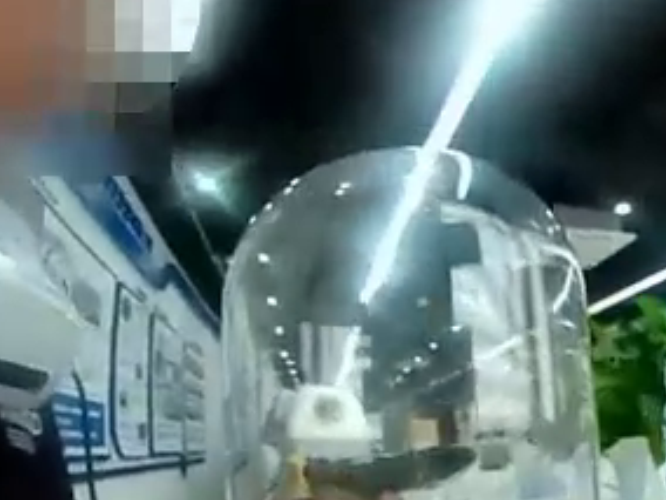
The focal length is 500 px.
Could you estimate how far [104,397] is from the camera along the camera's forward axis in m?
2.66

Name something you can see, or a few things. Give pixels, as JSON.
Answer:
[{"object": "glass cover", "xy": [413, 433]}]

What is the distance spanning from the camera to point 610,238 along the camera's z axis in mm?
3648

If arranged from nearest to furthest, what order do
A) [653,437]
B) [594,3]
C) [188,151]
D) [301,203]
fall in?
[301,203]
[653,437]
[594,3]
[188,151]

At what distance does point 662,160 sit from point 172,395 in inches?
170.08

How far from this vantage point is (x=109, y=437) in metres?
2.61

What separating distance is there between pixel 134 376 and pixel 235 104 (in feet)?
6.27

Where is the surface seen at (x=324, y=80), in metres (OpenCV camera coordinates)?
(-0.088, -0.990, 2.814)

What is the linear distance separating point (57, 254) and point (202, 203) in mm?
1942

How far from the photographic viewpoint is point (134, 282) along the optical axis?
343.5cm

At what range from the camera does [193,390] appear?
4767mm

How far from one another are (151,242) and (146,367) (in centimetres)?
97.0

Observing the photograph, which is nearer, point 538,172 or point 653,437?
point 653,437

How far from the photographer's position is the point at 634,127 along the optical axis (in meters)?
2.77

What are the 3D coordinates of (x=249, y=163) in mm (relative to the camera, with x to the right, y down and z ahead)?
(-623, -639, 3581)

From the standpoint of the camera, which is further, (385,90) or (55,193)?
(385,90)

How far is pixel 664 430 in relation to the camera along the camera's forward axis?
0.21 metres

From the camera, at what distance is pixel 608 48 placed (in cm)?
228.3
